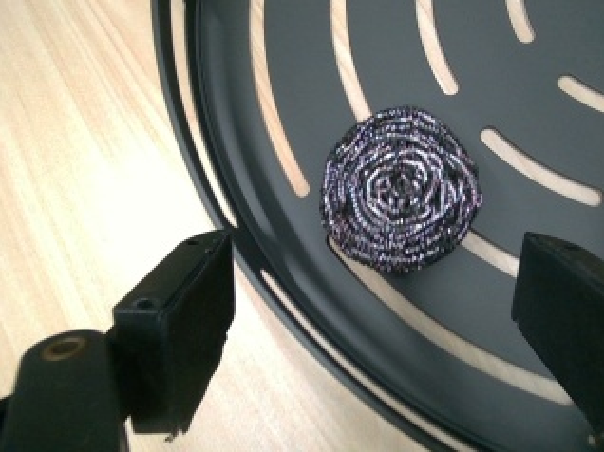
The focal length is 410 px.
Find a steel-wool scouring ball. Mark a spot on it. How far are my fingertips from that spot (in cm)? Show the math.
Where the fingertips would meet: at (366, 247), depth ≈ 11.2 cm
Steel-wool scouring ball: at (399, 188), depth ≈ 14.2 cm
Forward = object depth - fingertip depth = 14.2 - 11.2 = 3.0 cm
Right of the fingertips ≈ 1.4 cm
Down from the fingertips ≈ -1.8 cm
Total distance = √(forward² + right² + down²) = √(3.0² + 1.4² + (-1.8)²) = 3.8 cm
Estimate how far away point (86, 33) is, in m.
0.21
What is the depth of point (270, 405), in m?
0.18
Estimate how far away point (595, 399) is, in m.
0.07
